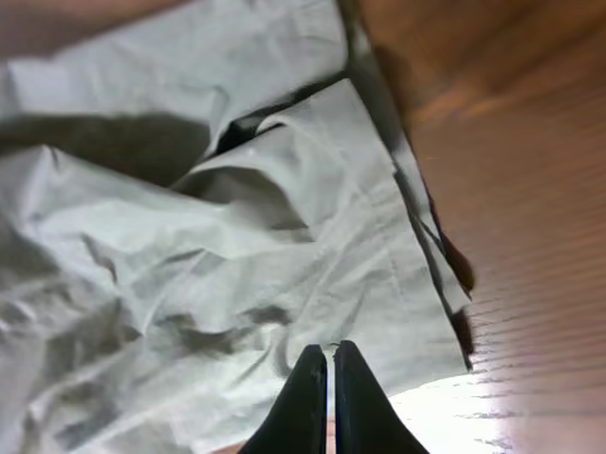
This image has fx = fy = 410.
How far into the scene is pixel (450, 153), counting from the camera?
A. 8.3 inches
B. 35.2 inches
C. 17.1 inches
A.
What's the camera's distance to the shorts at (179, 252)?
A. 18.5 inches
B. 10.9 inches
B.
Quick check: how far is pixel (220, 429) from the shorts at (179, 252)?
A. 2.9 inches
B. 1.7 inches
C. 1.0 inches
D. 5.0 inches
D.
i need the depth for pixel (277, 361)
A. 10.4 inches
B. 73.3 inches
C. 20.0 inches
D. 38.2 inches
A.
If I'm looking through this camera, how far away is pixel (220, 429)?
A. 11.4 inches
B. 24.4 inches
C. 52.2 inches
D. 111.8 inches
A.
What's the range from the camera to pixel (244, 235)?
A. 9.9 inches
B. 5.8 inches
A.
